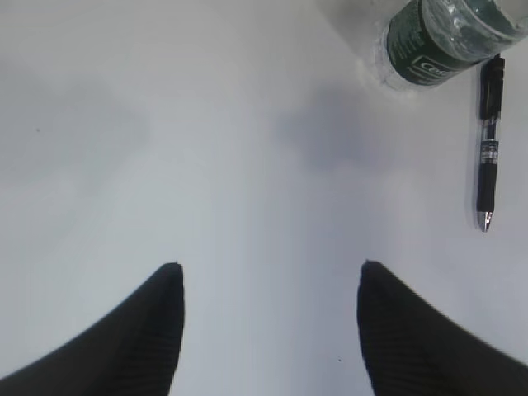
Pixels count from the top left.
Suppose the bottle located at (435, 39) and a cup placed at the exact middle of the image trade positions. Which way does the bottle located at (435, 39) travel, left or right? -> left
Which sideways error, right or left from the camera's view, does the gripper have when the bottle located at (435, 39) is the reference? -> left
